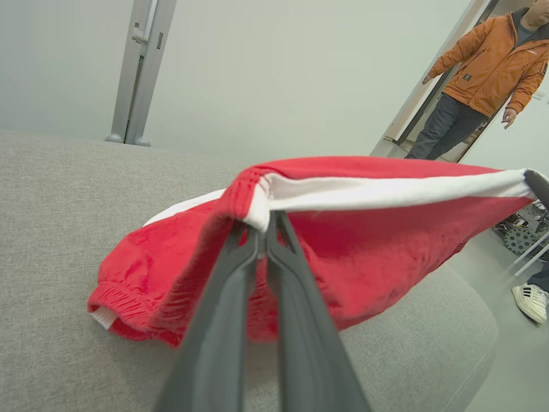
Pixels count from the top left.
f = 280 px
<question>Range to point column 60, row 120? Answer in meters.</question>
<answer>0.576 m</answer>
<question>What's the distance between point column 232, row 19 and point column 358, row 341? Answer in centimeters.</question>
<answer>69.9 cm</answer>
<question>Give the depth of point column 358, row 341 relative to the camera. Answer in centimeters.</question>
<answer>30.7 cm</answer>
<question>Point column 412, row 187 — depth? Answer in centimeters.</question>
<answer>13.5 cm</answer>
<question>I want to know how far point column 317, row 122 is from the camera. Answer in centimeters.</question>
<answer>99.7 cm</answer>
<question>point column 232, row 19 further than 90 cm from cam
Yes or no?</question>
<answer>No</answer>
